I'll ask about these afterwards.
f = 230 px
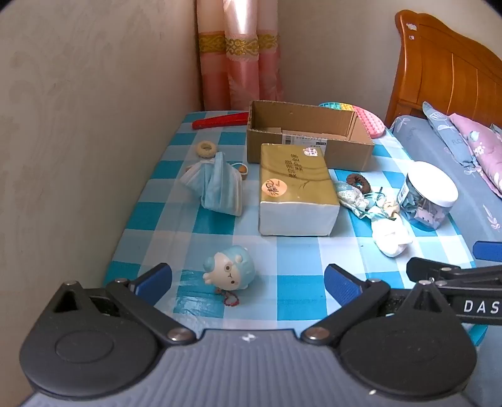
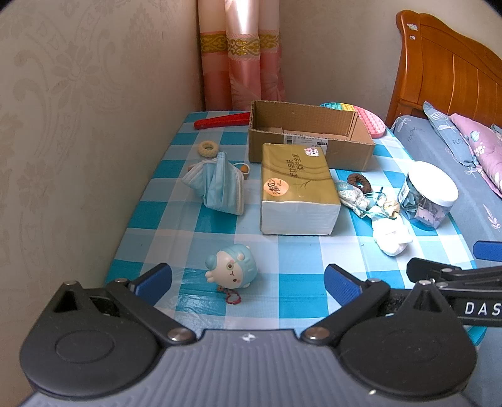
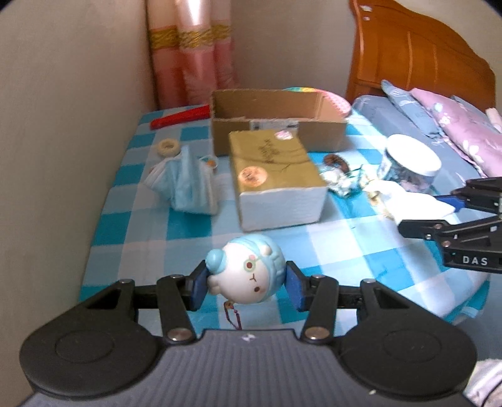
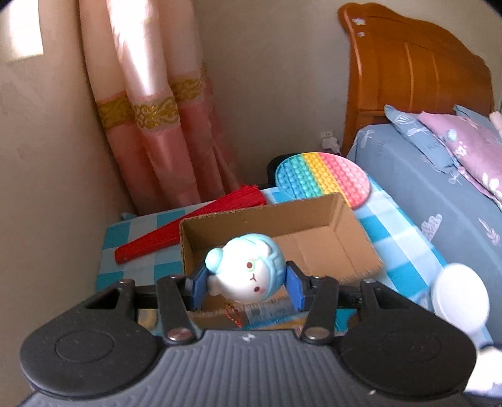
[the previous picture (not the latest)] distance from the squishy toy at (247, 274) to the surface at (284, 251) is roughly 13.5 cm
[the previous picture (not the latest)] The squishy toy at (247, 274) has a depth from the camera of 12.4 cm.
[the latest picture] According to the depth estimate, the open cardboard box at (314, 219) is 34.8 cm from the camera.
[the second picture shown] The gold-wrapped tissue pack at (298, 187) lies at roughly 27.7 cm from the camera.
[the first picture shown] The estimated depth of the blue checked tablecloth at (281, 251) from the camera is 28.7 cm.
